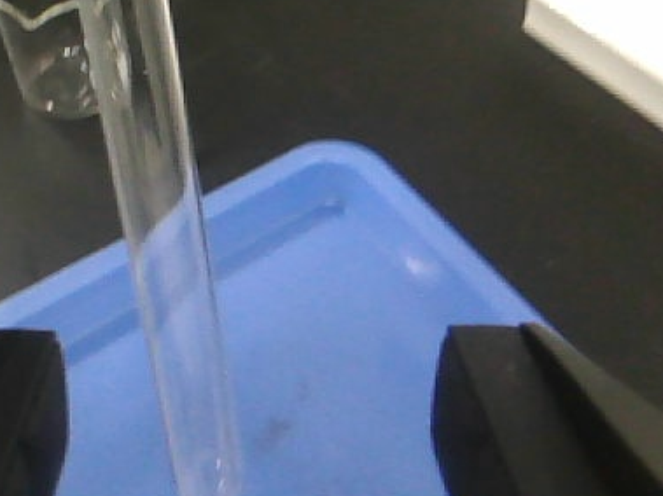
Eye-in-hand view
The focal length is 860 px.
Determine whether the point at <219, 283> is located at a distance greater than 26 cm from the camera. True or false?
True
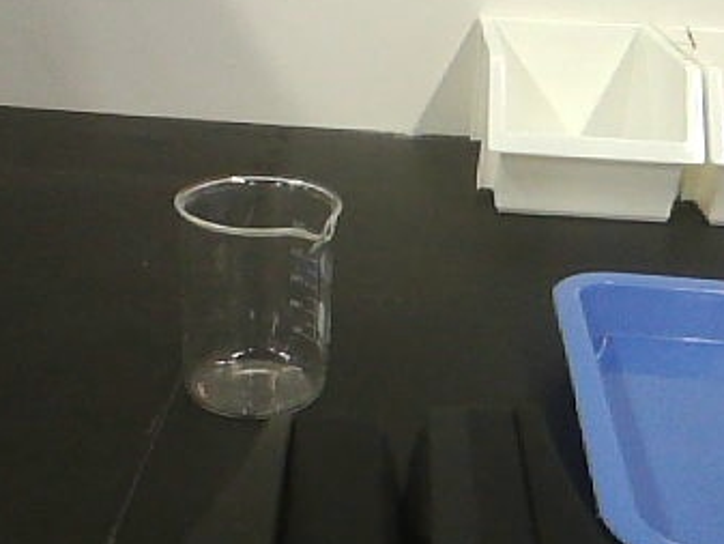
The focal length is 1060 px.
Determine whether the point at <37, 358> is located at a distance greater than 80 cm from the camera. True or false?
False
